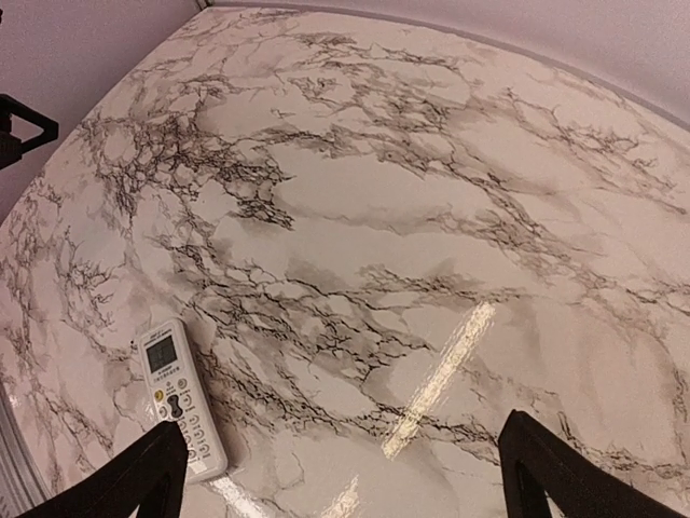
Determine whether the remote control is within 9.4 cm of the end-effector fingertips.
Nope.
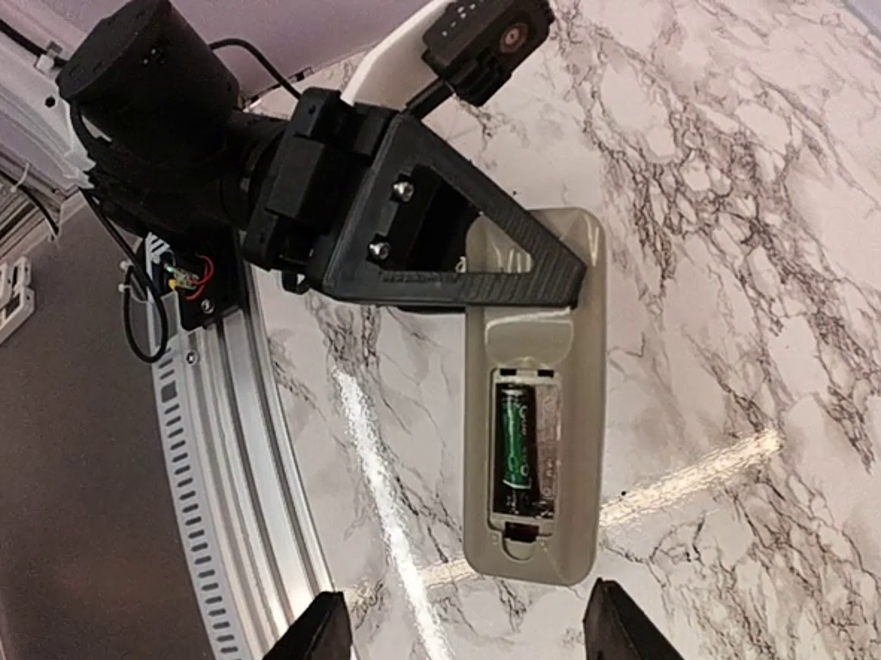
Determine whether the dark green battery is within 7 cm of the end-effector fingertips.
Nope.
